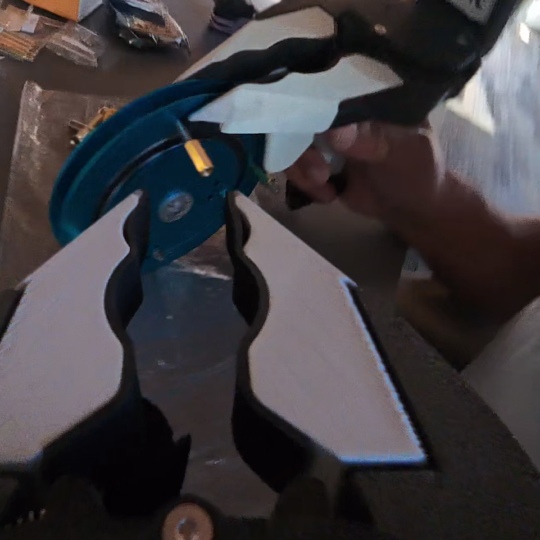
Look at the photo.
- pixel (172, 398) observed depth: 23 centimetres
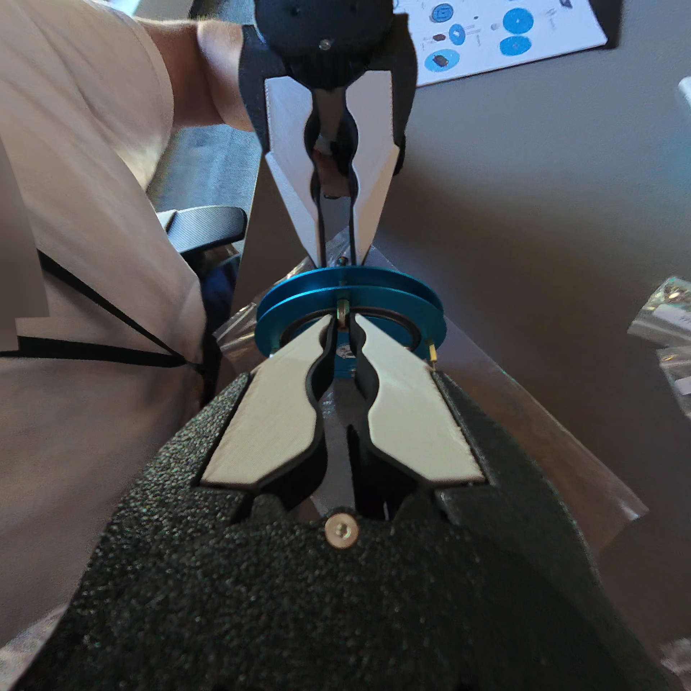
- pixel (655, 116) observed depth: 27 centimetres
